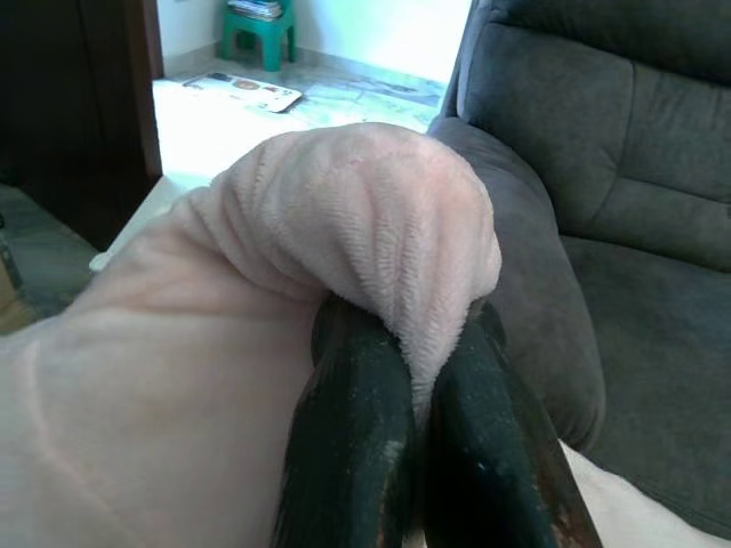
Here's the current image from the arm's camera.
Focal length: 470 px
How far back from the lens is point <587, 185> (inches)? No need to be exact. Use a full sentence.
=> From the viewpoint of this photo, point <587, 185> is 33 in away.
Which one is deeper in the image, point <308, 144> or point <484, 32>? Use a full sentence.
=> Given point <484, 32> and point <308, 144>, the farther one from the lens is point <484, 32>.
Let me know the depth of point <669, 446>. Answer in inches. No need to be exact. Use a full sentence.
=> The z-distance from the camera to point <669, 446> is 21 in.
